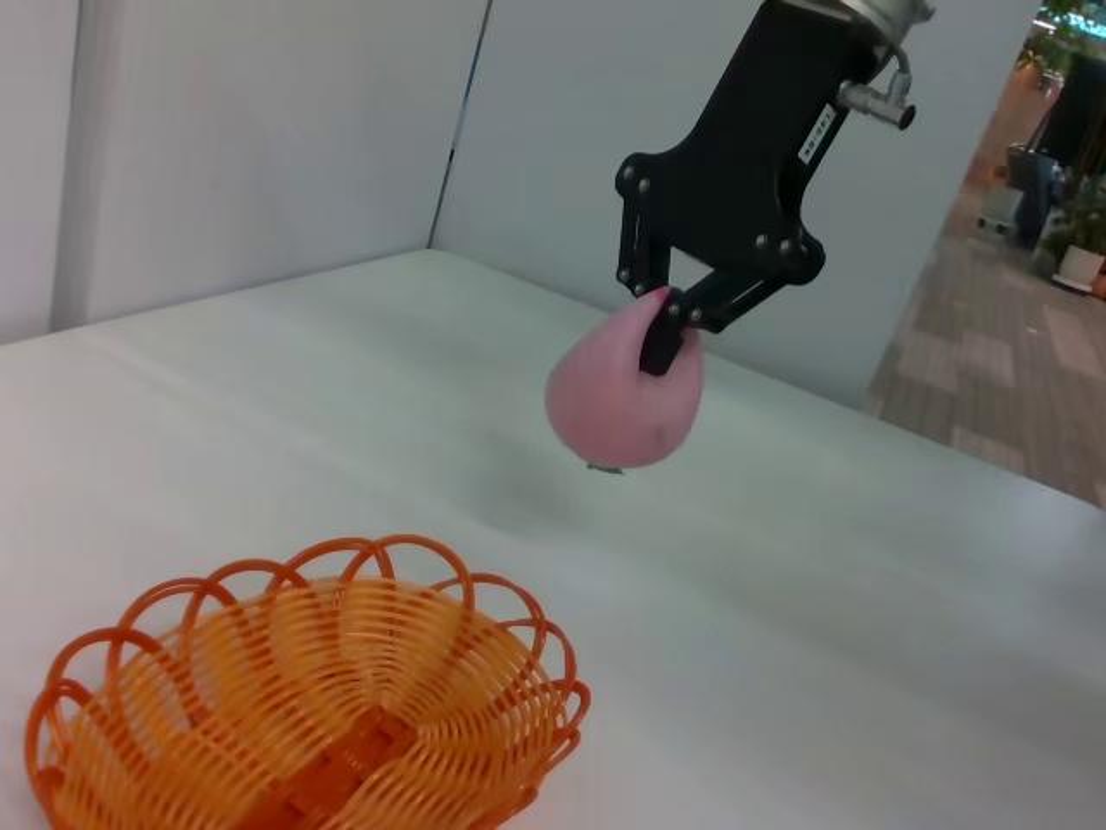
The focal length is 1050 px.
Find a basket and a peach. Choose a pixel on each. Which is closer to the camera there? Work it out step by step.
Basket: pixel (303, 709), depth ≈ 32.5 cm
Peach: pixel (626, 407), depth ≈ 42.3 cm
Comparison: 32.5 < 42.3
Closer: basket
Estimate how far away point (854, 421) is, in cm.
81.1
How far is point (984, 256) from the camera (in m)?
5.036
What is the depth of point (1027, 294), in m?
4.480
